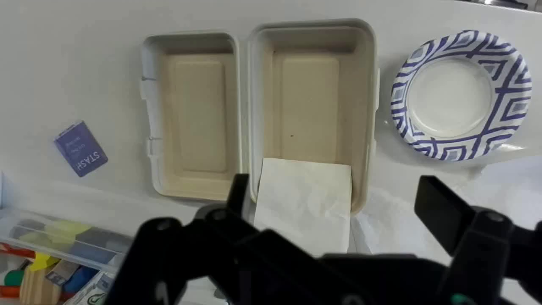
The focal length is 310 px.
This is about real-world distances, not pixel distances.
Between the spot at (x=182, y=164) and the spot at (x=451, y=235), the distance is 0.41 m.
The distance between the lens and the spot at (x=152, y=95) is 0.44 m.
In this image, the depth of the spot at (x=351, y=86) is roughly 0.41 m.
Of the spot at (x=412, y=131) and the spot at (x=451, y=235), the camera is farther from the spot at (x=412, y=131).
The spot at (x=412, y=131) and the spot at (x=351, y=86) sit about 0.10 m from each other.
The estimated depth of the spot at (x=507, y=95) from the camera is 0.37 m.
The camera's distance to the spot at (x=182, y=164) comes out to 0.48 m.
